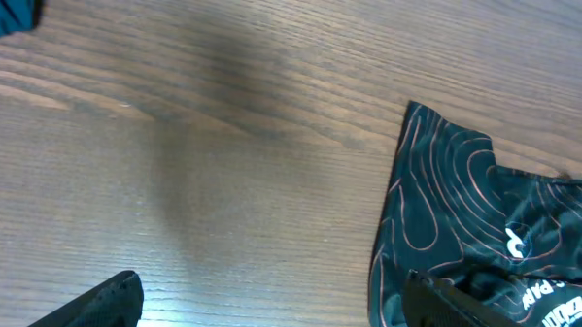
Q: Along the tool's pointing axis, how far past the tip is the fabric seen at (x=481, y=222)?
[A] 0.281 m
[B] 0.183 m
A: B
Q: In the left-right direction, how far is the fabric seen at (x=481, y=222) from the fingers?
[A] left: 0.202 m
[B] right: 0.202 m
A: B
